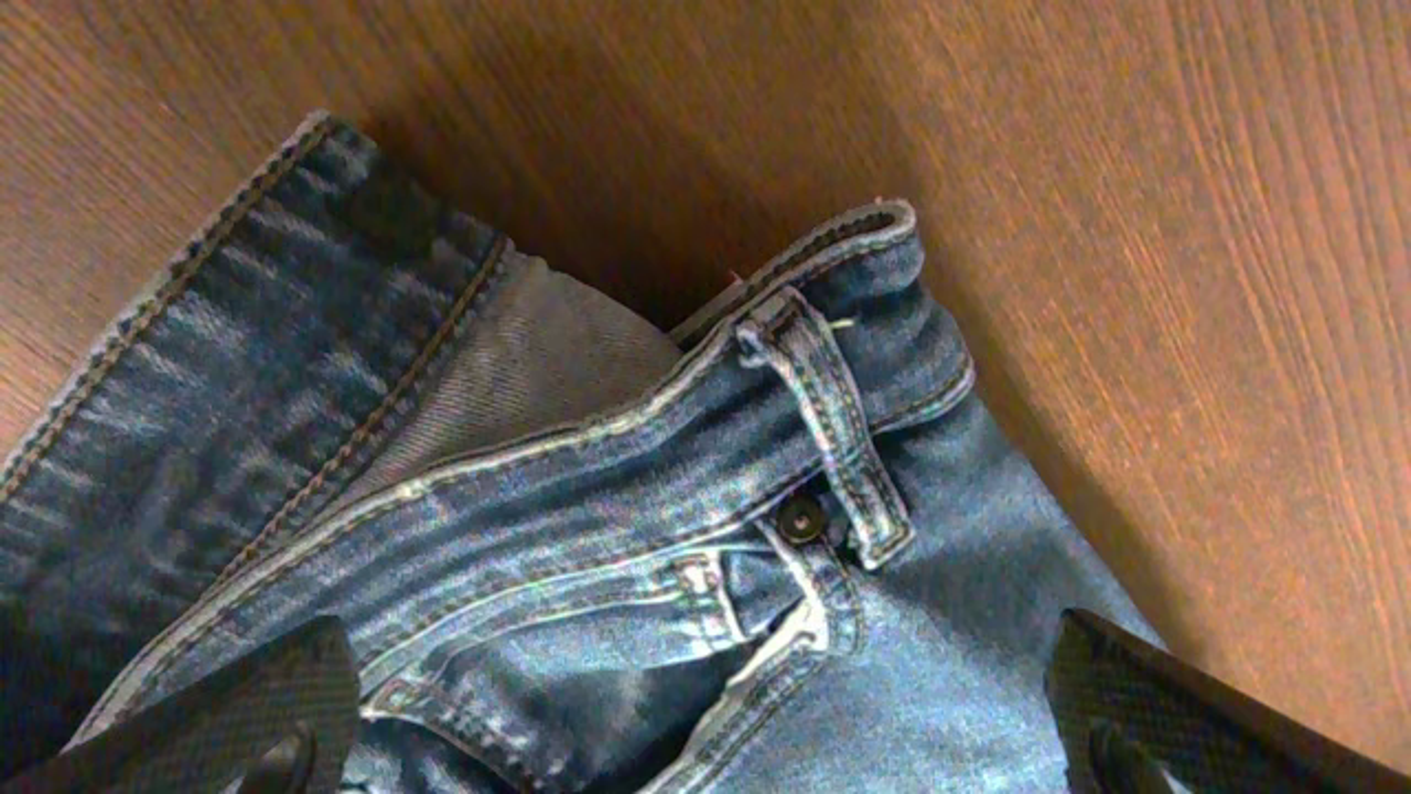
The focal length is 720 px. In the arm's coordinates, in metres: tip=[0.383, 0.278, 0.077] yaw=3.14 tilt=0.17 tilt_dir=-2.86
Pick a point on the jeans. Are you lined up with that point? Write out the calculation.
Jeans: at (697, 563)
Where the gripper would land: (670, 509)
Gap right in the image ≈ 0.006 m
Gap up in the image ≈ -0.018 m
Image right, in the arm's axes = (cos(yaw), sin(yaw)) = (cos(3.14), sin(3.14)) = (-1.000, 0.002)
Image up, in the arm's axes = (-sin(yaw), cos(yaw)) = (-0.002, -1.000)
Move = gap right × image right + gap up × image up = 0.006 × (-1.000, 0.002) + (-0.018) × (-0.002, -1.000) = (-0.006, 0.018) m
Target = tip + move = (0.383, 0.278) + (-0.006, 0.018) = (0.377, 0.296) m
Length of the move = √((-0.006)² + 0.018²) = 0.019 m
Lined up (within 0.02 m)? 0.019 < 0.02, so yes
